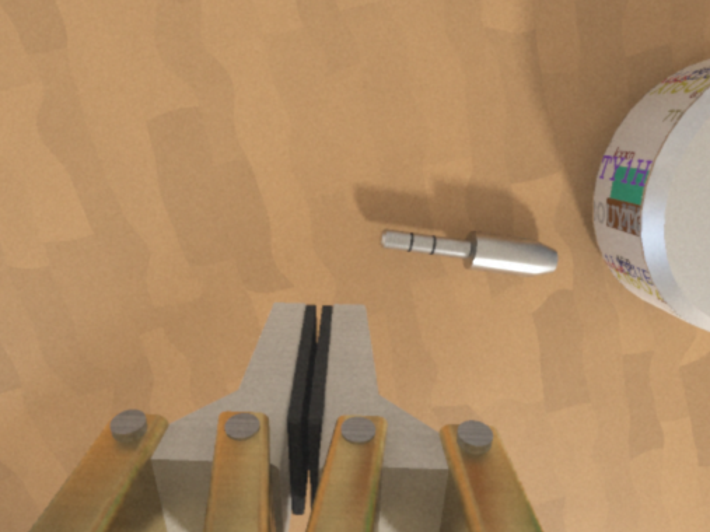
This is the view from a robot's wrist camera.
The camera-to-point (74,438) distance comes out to 19 centimeters.
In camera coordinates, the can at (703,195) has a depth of 16 centimeters.
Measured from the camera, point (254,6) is 17 centimeters away.
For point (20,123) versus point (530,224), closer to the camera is point (20,123).
